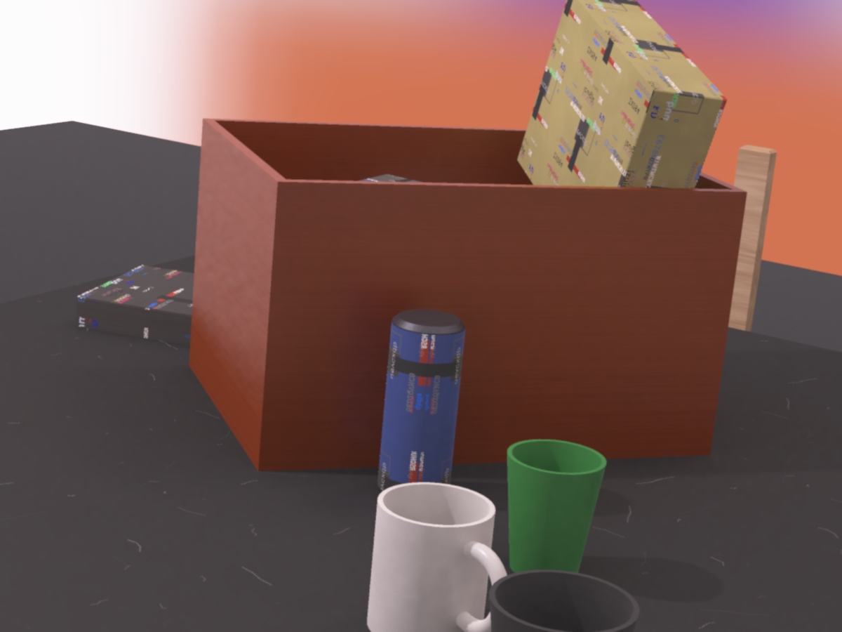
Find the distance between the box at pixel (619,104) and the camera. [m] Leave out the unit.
1.34

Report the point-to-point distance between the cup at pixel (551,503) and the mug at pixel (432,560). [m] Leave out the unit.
0.13

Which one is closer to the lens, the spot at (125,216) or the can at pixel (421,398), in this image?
can at pixel (421,398)

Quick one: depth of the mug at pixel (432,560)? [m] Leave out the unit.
1.00

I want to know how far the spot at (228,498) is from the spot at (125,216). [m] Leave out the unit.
4.62

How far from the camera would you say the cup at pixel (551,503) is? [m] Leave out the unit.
1.11

